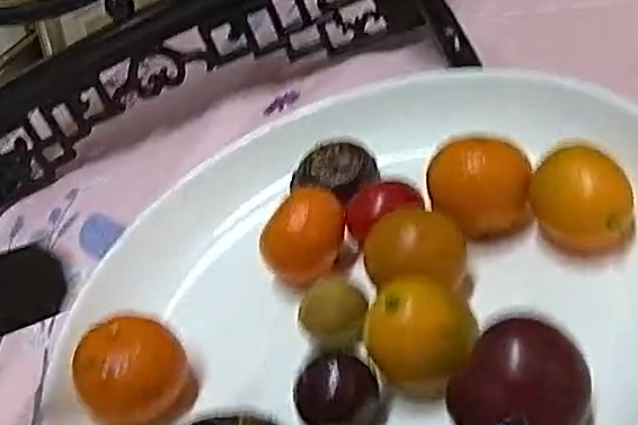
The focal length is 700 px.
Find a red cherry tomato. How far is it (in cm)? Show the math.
Pixel: (373, 201)
Opposite edges: (346, 226), (412, 186)
Span in pixels = sqrt((412 - 346)^2 + (226 - 186)^2) = 77 px
True span ≈ 3.0 cm
Depth = focal length * true span / span in pixels = 700 * 3.0 / 77 = 27.3 cm
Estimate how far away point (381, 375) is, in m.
0.213
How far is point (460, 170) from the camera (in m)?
0.252
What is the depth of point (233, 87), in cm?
47.8
